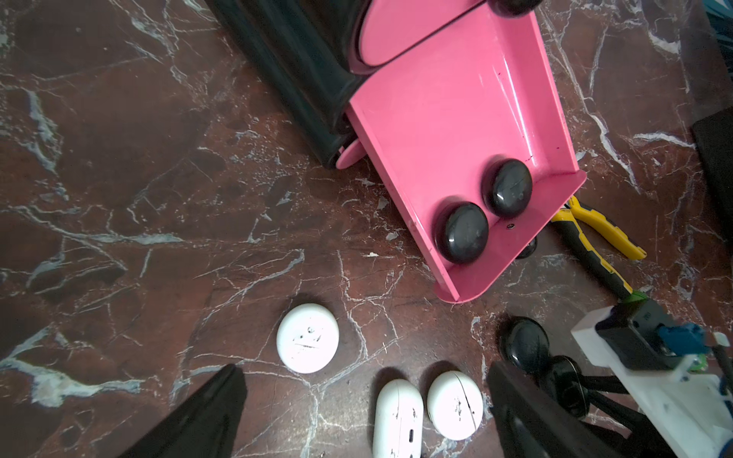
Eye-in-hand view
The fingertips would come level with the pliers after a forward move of 20 centimetres.
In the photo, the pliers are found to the right of the gripper.
